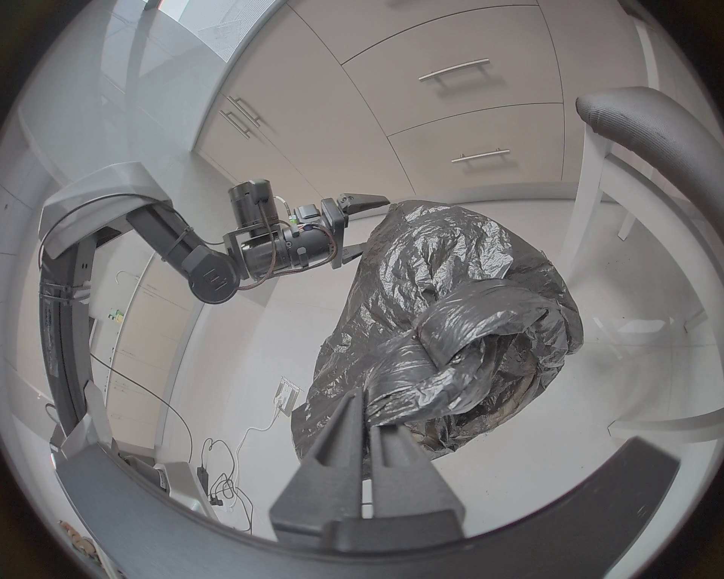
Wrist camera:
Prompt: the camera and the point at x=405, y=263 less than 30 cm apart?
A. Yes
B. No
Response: A. Yes

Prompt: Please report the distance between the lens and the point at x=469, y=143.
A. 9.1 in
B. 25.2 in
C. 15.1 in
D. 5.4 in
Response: C. 15.1 in

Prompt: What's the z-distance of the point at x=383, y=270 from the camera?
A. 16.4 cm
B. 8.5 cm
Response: A. 16.4 cm

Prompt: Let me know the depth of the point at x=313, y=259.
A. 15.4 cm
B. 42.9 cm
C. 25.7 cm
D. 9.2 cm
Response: C. 25.7 cm

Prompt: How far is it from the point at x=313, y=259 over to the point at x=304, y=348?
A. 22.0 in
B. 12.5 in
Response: A. 22.0 in

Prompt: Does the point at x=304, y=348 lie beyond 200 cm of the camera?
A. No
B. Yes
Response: A. No

